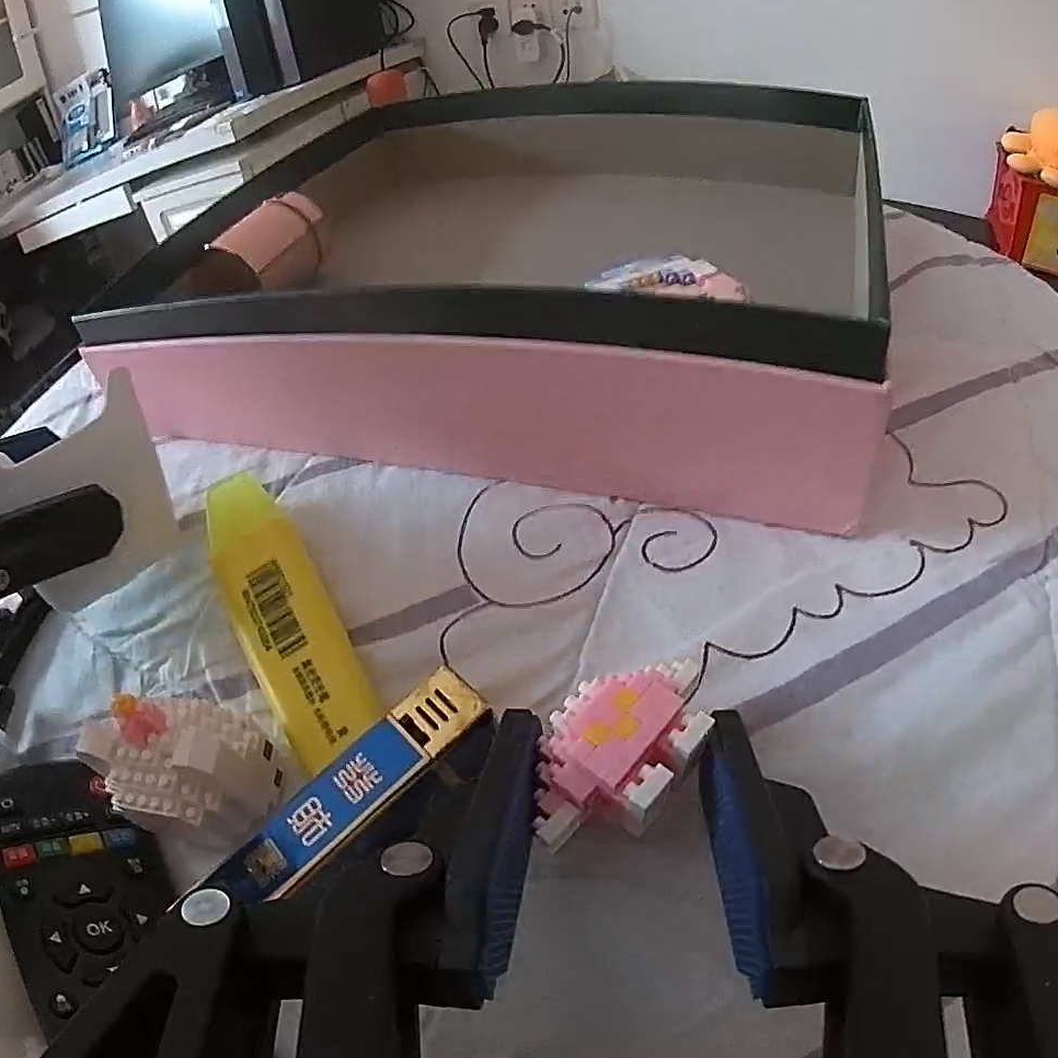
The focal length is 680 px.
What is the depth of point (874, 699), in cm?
13.1
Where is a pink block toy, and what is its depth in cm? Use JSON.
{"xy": [619, 744], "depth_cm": 10.4}
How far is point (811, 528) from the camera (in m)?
0.161
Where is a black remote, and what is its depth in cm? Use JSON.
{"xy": [83, 883], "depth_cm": 9.7}
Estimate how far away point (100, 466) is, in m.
0.134
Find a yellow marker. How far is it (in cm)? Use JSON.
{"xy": [285, 621], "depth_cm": 14.4}
